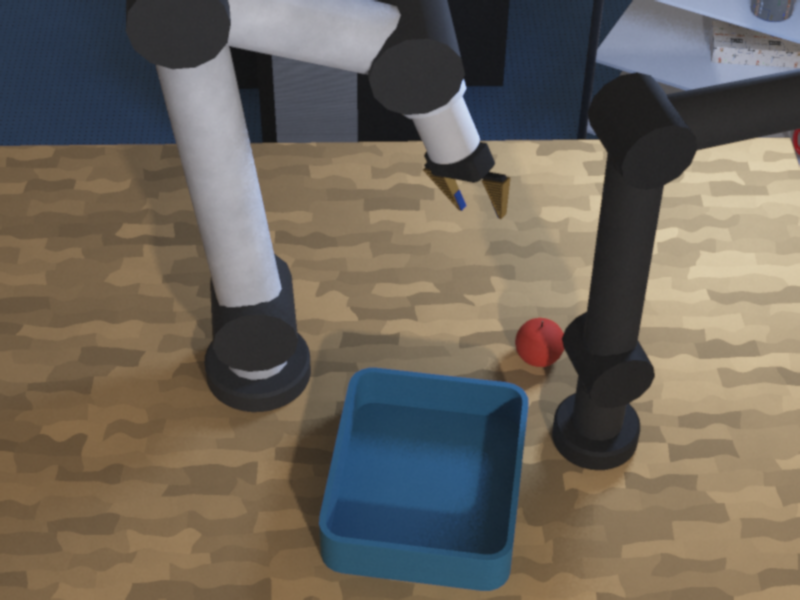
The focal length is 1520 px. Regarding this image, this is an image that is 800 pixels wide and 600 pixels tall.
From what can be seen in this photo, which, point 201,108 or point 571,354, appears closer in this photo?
point 201,108

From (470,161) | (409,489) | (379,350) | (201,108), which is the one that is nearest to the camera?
(201,108)

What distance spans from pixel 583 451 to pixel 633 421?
0.266 ft

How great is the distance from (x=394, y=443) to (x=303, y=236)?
15.82 inches

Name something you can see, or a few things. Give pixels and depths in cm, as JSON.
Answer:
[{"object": "bin", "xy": [425, 479], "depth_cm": 187.6}]

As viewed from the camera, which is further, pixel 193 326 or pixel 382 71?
pixel 193 326

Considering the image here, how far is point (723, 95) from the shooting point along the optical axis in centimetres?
157.6

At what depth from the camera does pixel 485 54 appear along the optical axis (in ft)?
11.661

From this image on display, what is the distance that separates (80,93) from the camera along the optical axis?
359.3 centimetres

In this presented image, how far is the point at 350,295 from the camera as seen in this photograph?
2.099m

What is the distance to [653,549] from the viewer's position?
181.1 centimetres

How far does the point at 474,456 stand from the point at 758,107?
579 mm

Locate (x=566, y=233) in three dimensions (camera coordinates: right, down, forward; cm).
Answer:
(24.0, -9.6, 219.0)

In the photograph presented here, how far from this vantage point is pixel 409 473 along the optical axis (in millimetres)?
1882

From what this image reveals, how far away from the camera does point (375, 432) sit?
1927mm

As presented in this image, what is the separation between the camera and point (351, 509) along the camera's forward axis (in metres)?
1.843

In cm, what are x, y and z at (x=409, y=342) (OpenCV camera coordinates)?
(1.3, 5.7, 203.9)

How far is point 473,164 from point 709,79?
1.197m
